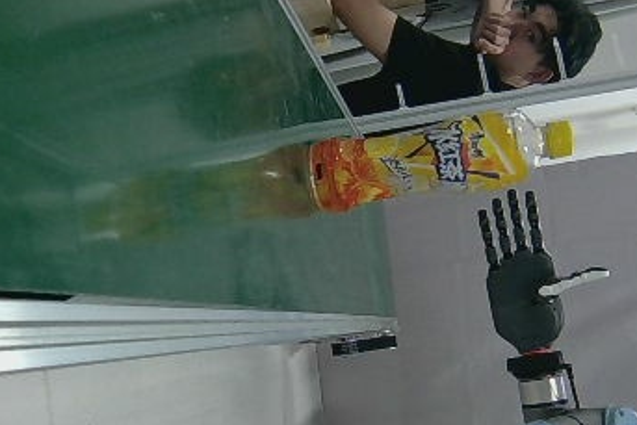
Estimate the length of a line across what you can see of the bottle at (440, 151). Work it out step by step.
Real span ≈ 6.3 cm
Endpoints: (437, 126), (446, 190)
Span in the image = √((446 - 437)² + (190 - 126)²) = 65 px
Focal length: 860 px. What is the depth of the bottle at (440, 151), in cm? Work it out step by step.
Distance from the camera = focal length × real span / span in the image = 860 × 6.3 / 65 = 83.4 cm
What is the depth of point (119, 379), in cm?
79.9
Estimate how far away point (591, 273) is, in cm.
134.6
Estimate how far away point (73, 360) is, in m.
0.25
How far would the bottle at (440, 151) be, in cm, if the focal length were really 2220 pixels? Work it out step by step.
Distance from the camera = focal length × real span / span in the image = 2220 × 6.3 / 65 = 215.2 cm
